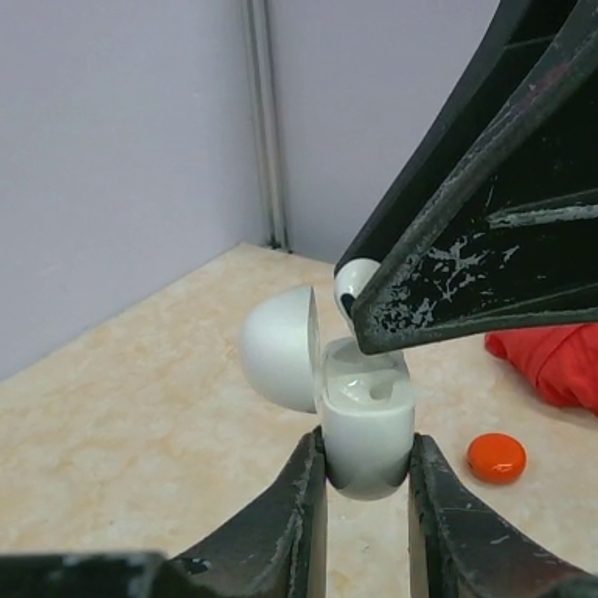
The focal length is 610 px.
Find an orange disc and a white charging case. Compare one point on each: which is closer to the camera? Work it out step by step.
Orange disc: pixel (496, 457), depth ≈ 49.9 cm
White charging case: pixel (362, 395), depth ≈ 13.0 cm
Compare the depths: 13.0 < 49.9
Answer: white charging case
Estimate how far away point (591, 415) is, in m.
0.571
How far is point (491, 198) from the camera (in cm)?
11.8
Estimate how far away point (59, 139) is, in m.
0.605
